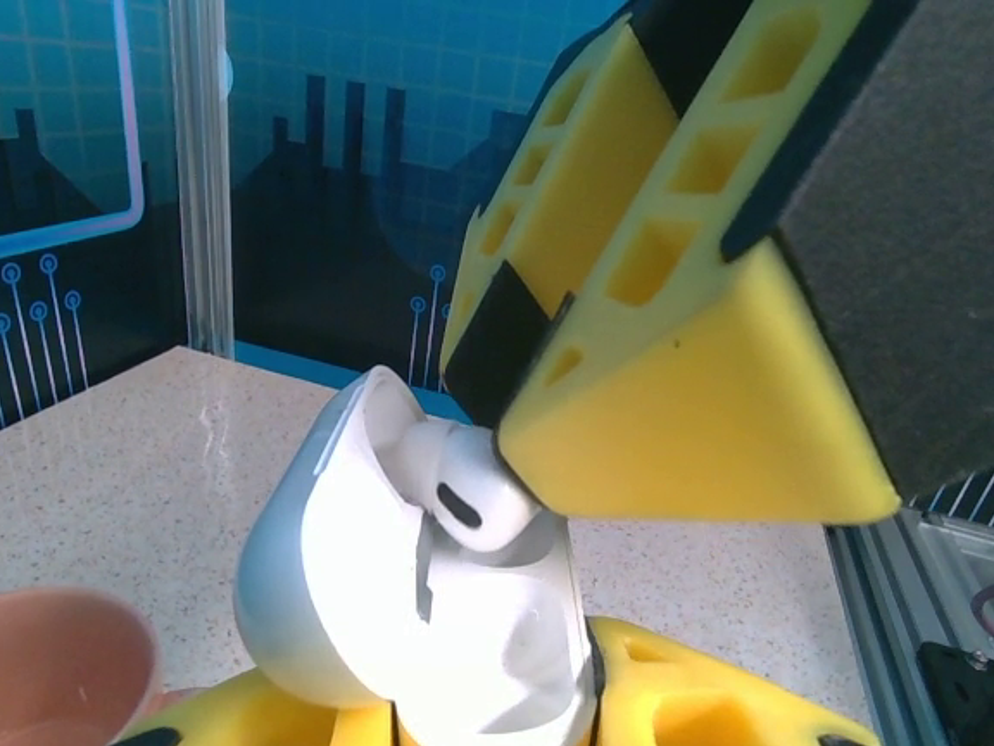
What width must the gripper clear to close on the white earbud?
Just about 0.011 m.
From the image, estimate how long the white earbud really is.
Roughly 0.019 m at its longest.
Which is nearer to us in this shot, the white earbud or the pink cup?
It looks like the white earbud is nearer.
